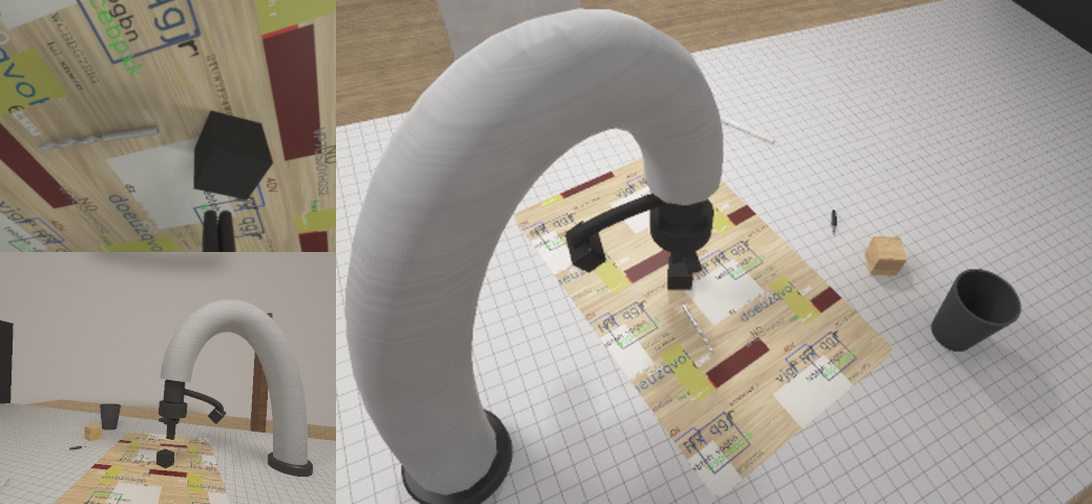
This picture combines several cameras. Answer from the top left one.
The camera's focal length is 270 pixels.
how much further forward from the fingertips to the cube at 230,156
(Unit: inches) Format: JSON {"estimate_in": 1.1}
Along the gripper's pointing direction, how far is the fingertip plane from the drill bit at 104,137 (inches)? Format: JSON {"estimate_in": 2.0}
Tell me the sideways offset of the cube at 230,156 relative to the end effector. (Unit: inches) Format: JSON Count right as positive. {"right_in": 0.3}
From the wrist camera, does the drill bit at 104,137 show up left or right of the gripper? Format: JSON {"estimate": "left"}
